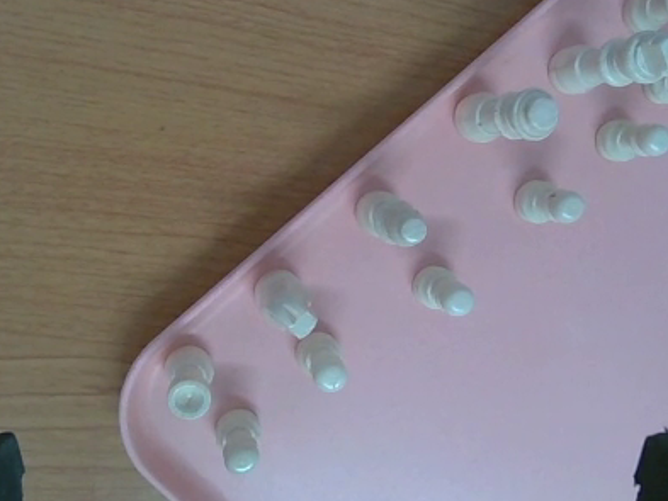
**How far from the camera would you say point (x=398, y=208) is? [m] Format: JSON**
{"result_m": 0.215}

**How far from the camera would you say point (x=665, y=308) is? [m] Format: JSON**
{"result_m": 0.275}

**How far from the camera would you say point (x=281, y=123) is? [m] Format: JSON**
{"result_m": 0.232}

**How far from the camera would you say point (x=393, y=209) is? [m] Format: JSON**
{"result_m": 0.215}

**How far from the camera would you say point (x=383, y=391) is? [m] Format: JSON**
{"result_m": 0.253}

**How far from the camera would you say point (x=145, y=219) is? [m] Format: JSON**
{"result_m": 0.226}

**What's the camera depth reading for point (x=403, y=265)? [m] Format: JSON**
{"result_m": 0.247}

